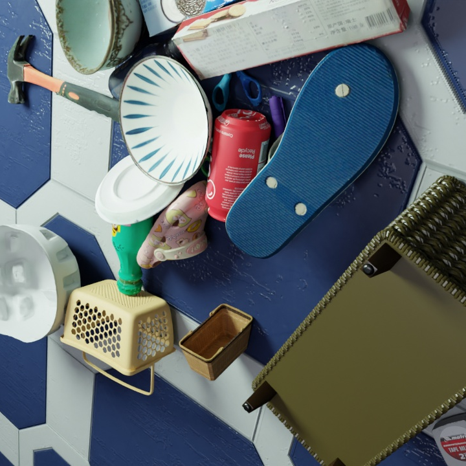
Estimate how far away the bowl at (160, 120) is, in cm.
83.8
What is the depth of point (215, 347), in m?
0.884
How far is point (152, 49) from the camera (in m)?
0.838
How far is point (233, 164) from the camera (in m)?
0.768
